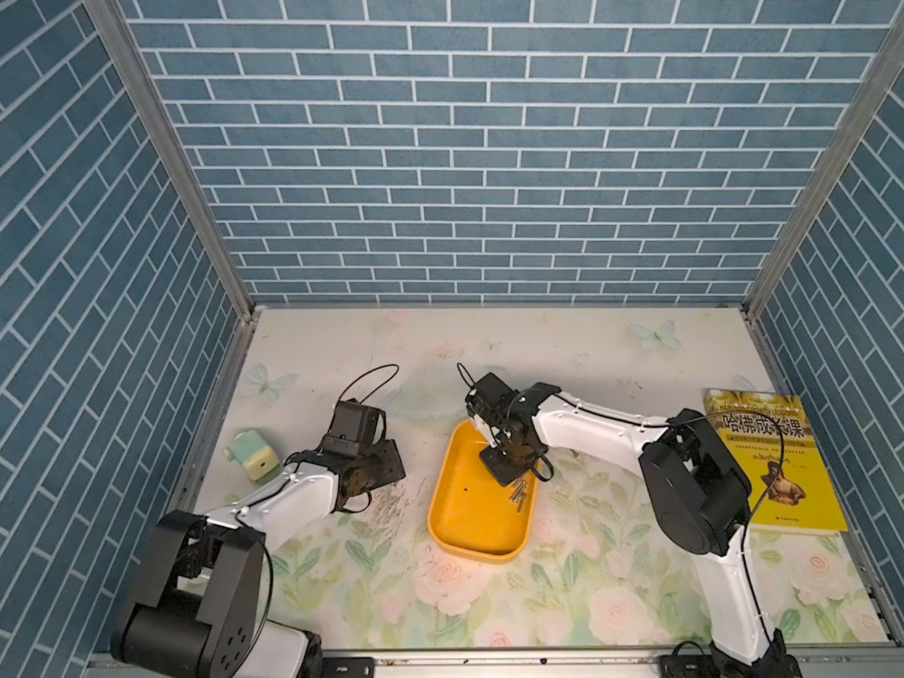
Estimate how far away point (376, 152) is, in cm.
98.1
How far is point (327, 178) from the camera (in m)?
1.021
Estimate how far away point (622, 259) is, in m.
1.170
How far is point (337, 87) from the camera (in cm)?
89.2
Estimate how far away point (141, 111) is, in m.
0.884
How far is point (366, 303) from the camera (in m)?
1.275
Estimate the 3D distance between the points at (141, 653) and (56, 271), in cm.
53.5
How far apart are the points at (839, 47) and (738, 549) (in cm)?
80.0
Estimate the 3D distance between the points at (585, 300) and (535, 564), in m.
0.634
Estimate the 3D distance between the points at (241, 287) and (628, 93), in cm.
89.7
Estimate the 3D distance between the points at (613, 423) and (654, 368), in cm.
56.4
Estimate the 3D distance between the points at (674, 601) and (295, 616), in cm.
58.5
